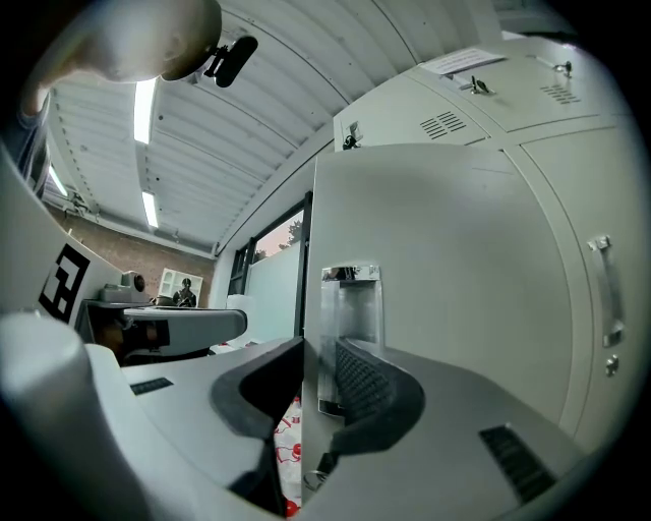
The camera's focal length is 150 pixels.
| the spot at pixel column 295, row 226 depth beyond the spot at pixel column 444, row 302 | 6 feet |
